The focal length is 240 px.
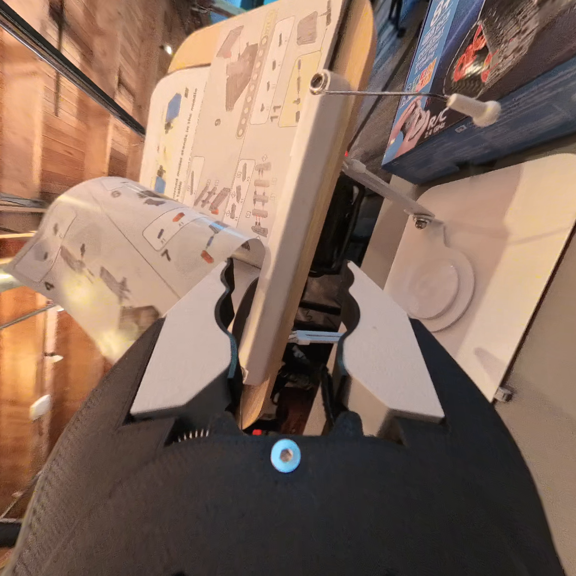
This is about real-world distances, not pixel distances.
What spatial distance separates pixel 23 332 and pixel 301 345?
340.2 cm

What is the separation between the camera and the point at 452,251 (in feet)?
0.755

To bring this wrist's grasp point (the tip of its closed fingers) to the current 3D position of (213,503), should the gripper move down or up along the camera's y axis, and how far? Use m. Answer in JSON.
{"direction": "down", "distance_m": 0.054}

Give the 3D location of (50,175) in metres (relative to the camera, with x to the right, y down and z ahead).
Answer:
(-3.030, -1.437, 3.083)

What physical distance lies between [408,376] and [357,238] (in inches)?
57.49

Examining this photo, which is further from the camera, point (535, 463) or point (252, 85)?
point (252, 85)

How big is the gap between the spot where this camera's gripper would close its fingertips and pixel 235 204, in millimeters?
73

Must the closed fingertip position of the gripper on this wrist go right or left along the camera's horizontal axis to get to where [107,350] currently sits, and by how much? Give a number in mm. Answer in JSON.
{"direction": "left", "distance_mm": 127}

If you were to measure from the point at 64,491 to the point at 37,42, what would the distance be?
362.4 centimetres

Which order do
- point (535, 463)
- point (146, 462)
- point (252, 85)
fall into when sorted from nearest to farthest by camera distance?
point (146, 462) → point (535, 463) → point (252, 85)

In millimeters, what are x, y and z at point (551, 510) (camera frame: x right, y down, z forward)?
(144, 122, 132)

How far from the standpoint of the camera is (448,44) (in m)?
0.224

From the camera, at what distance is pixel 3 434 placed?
3.172 metres

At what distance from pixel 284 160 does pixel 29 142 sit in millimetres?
3753

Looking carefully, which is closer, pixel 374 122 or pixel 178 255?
pixel 178 255

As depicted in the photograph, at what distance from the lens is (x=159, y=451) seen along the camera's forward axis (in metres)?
0.051

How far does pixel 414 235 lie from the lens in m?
0.293

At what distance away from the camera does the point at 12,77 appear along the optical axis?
231.4cm

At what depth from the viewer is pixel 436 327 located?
23.0 cm

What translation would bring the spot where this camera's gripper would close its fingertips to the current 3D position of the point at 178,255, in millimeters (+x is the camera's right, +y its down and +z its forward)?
(-69, -5, 0)

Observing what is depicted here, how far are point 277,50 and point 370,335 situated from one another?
20.8 centimetres

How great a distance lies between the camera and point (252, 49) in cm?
18.5

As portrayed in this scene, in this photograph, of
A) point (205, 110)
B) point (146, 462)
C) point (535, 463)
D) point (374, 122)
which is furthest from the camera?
point (374, 122)

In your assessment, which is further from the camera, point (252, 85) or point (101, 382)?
point (252, 85)

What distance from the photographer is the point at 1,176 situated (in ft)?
8.138

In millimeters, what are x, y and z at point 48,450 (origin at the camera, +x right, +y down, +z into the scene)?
(-4063, 2756, 4099)

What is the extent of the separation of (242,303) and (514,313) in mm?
191
